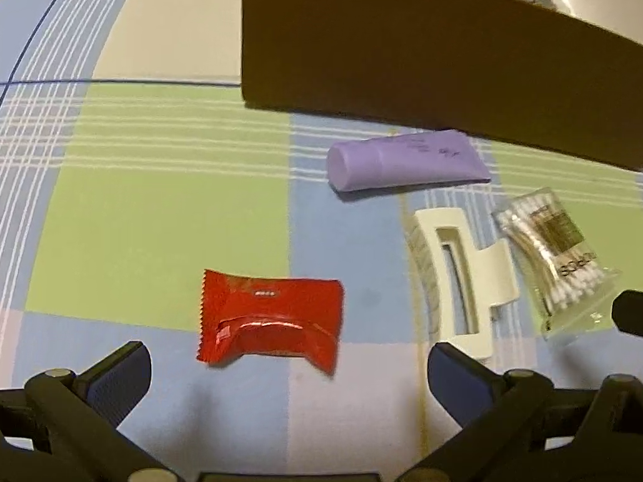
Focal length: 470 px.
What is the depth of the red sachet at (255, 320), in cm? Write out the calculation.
Actual size ≈ 6.8 cm
Edges: (201, 316), (340, 327)
Size in the image = √((340 - 201)² + (327 - 316)²) = 139 px
Depth = focal length × actual size / size in the image = 470 × 6.8 / 139 = 23.0 cm
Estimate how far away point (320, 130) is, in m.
0.303
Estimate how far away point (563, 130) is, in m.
0.293
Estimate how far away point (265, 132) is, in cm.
29.8
